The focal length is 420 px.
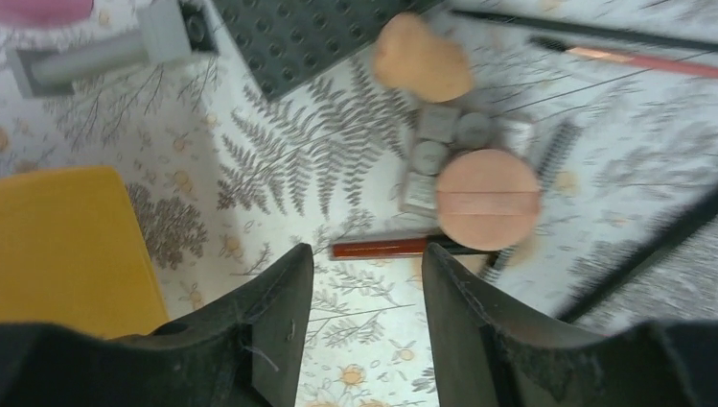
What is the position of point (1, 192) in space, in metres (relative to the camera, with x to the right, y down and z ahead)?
(-0.131, -0.004, 0.153)

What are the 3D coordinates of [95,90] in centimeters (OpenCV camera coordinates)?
(-19.0, -8.1, 30.0)

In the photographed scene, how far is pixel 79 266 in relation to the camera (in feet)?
0.569

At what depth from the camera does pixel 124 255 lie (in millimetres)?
194

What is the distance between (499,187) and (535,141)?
38mm

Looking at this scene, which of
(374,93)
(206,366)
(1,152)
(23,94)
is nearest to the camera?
(206,366)

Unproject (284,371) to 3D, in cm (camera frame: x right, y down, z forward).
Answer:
(-1.8, 4.1, 10.0)

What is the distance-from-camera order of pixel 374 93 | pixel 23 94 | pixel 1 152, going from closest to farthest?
pixel 374 93 → pixel 23 94 → pixel 1 152

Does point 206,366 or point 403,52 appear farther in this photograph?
point 403,52

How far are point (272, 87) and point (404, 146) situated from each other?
88 millimetres

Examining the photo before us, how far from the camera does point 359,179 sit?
0.884 feet

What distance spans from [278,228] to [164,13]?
0.149 metres

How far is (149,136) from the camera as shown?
0.983ft

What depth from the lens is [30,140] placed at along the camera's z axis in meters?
0.327

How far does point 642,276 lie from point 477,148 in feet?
0.418

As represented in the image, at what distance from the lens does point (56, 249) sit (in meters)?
0.166

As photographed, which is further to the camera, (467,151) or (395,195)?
(395,195)

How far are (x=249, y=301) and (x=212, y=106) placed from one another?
0.222 meters

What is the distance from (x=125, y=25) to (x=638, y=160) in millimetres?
332

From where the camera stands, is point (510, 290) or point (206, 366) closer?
point (206, 366)

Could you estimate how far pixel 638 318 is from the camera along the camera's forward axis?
0.819 ft

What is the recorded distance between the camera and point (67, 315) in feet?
0.547

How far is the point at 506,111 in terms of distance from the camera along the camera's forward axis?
236 mm
